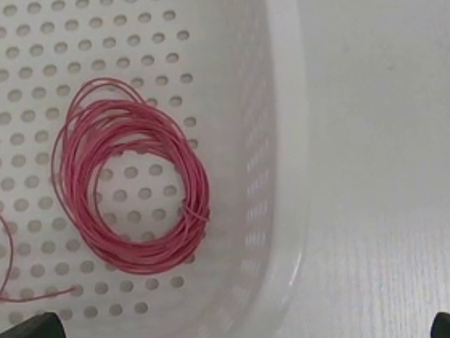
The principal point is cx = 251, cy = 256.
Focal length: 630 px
If the camera's axes are x right, y down, z forward, what are the coordinates of the tight pink coil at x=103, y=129 relative to the camera, in centimetres?
(-6.8, -5.8, 29.1)
